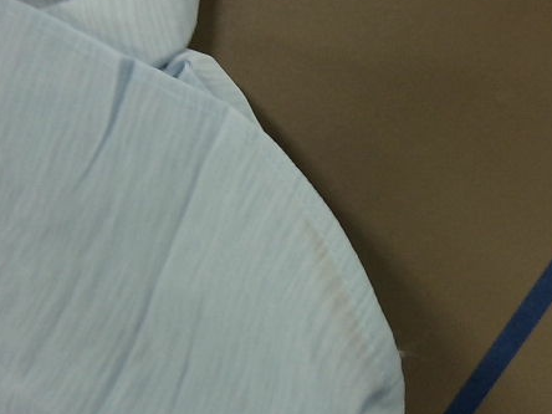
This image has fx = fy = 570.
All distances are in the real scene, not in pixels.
| line length the point at (430, 101) to the point at (108, 168) | 14.9 cm. |
| camera-to-point at (167, 366) distance | 25.9 cm. |
| camera range to the point at (458, 56) | 24.0 cm. |
| camera range to the point at (108, 168) | 27.0 cm. |
| the point at (50, 65) depth (from camera) | 27.9 cm. |
